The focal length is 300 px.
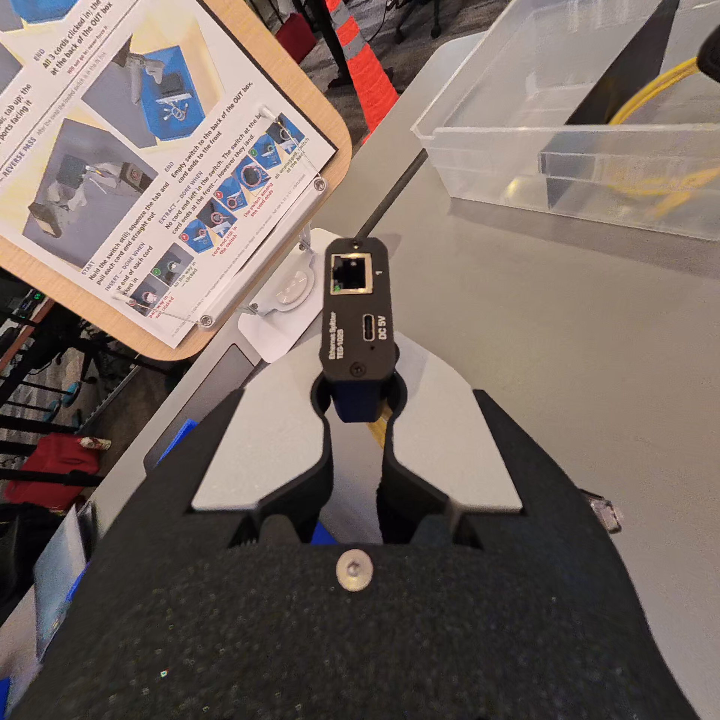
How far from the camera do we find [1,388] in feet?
5.770

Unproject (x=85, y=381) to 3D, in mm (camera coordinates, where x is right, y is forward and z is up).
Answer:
(-2504, 2754, -200)

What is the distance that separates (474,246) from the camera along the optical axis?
0.352 metres

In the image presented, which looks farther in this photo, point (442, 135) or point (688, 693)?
point (442, 135)

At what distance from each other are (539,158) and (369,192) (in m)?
0.289

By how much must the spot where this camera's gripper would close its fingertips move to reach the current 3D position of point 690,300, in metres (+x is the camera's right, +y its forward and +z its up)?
(0.253, 0.087, 0.036)

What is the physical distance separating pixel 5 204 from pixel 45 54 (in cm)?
13.4

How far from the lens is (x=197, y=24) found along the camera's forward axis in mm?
283

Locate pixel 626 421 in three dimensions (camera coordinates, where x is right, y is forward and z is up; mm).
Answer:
(195, 221, -45)

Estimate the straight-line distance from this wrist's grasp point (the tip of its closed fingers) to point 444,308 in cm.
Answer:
22.4

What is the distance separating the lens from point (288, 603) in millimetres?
45

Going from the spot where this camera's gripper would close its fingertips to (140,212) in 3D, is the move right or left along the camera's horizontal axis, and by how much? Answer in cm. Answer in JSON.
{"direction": "left", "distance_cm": 21.9}

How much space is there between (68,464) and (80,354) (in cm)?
180.7

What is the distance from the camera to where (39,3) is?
25.6 cm

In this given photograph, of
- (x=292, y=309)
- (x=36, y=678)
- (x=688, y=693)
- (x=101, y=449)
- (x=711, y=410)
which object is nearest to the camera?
(x=36, y=678)

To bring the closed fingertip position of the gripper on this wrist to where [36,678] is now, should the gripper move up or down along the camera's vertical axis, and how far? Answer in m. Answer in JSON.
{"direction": "down", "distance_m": 0.054}

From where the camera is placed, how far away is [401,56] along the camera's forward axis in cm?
216.9

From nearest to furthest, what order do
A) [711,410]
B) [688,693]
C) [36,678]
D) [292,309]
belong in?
[36,678] < [688,693] < [711,410] < [292,309]

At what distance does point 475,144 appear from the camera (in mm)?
300

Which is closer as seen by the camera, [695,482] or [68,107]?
[695,482]

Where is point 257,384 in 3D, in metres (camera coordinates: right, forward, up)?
(-0.032, 0.095, -0.008)

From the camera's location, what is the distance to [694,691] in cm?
16.2

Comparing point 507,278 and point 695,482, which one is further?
point 507,278

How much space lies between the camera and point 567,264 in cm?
28.9

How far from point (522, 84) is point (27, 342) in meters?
2.768

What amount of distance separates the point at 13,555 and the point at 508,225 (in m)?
1.333

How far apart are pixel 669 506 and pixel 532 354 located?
0.133 metres
